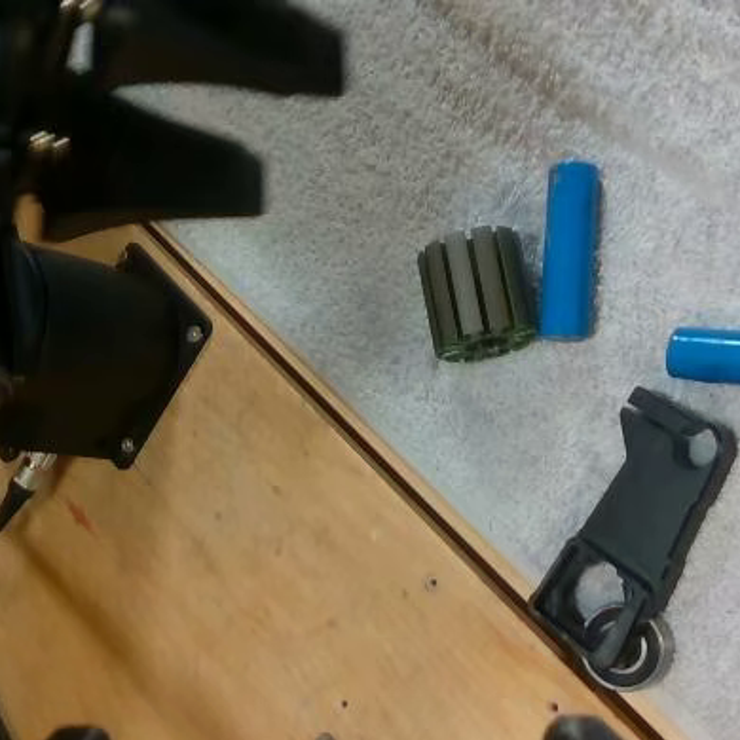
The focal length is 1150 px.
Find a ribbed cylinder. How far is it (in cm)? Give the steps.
Position in the image: (481, 289)
Edges: (467, 230), (492, 357)
Size in the image = √((492 - 467)² + (357 - 230)²) = 129 px
True size ≈ 5.0 cm
Distance from the camera = focal length × true size / size in the image = 1150 × 5.0 / 129 = 44.6 cm
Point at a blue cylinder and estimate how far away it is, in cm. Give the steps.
Position in the image: (568, 249)
Edges: (565, 338), (576, 162)
Size in the image = √((576 - 565)² + (338 - 162)²) = 176 px
True size ≈ 6.5 cm
Distance from the camera = focal length × true size / size in the image = 1150 × 6.5 / 176 = 42.5 cm
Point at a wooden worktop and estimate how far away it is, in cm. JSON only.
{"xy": [274, 572], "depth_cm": 52.6}
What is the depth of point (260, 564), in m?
0.53
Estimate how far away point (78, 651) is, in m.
0.61
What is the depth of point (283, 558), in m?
0.52
